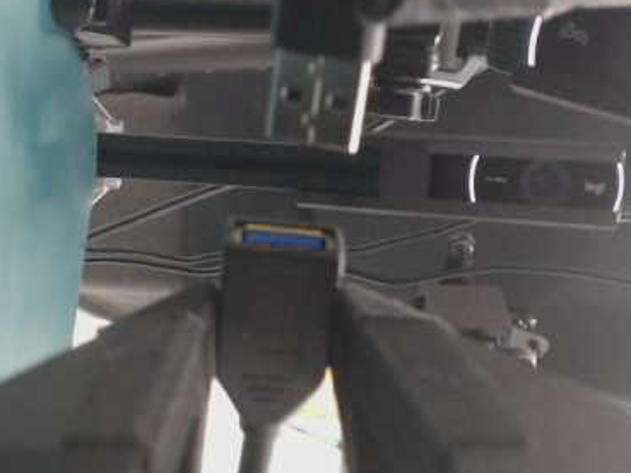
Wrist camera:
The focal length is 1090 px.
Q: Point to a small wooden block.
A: I don't see any small wooden block in this image.
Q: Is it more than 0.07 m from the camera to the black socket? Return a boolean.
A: true
